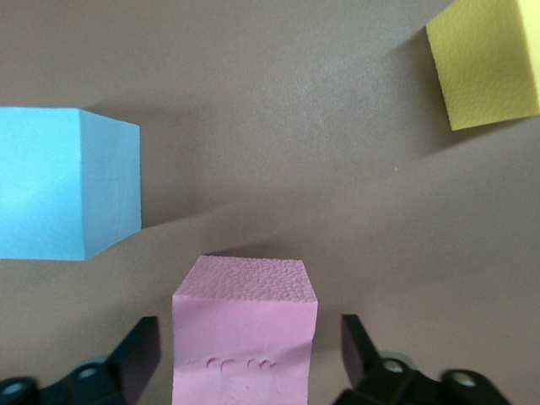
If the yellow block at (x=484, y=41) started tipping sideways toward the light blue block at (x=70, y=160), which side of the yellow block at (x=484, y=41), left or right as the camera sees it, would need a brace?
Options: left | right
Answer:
left
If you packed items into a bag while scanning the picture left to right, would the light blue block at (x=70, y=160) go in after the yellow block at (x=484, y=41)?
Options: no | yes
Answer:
no
